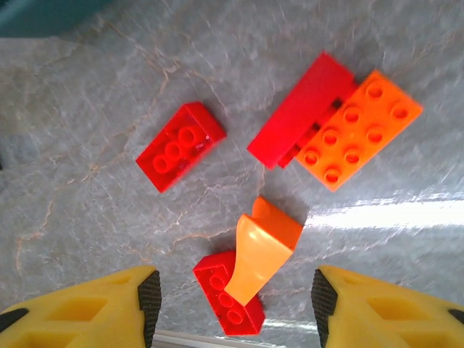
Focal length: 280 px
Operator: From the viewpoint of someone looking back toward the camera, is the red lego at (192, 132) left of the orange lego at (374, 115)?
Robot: no
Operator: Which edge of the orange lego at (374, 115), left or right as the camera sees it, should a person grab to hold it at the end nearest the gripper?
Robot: left
